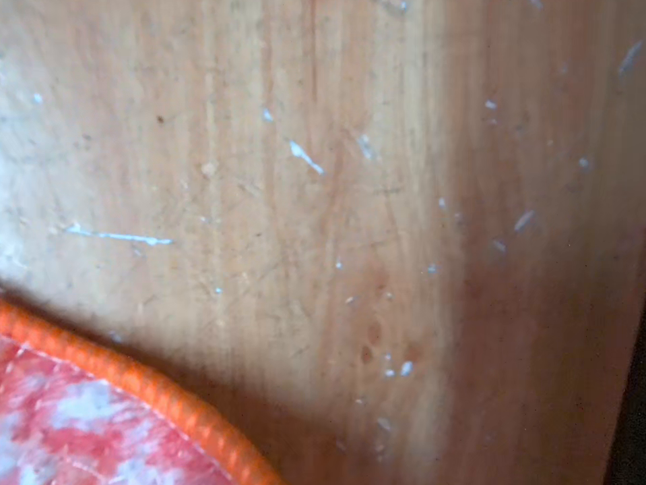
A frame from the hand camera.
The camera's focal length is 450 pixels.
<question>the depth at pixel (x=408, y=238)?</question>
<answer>About 10.7 centimeters</answer>
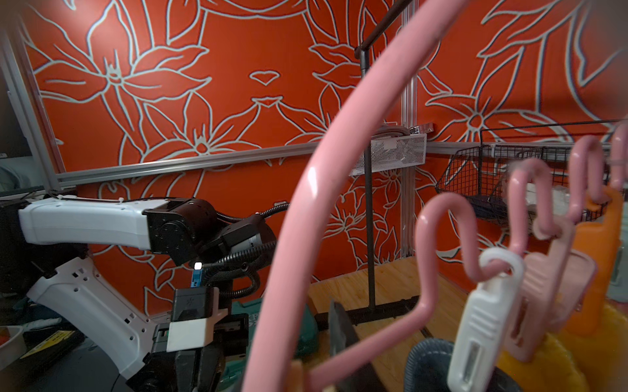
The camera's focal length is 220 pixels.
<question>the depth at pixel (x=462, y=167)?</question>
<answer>About 61.3 centimeters</answer>
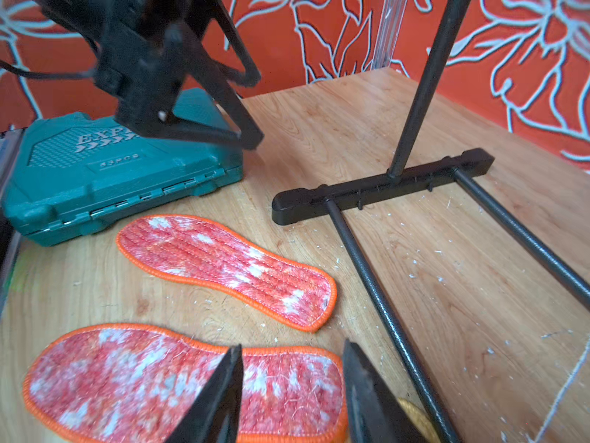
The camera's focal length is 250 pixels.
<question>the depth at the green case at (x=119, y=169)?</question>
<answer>About 27.1 centimeters</answer>
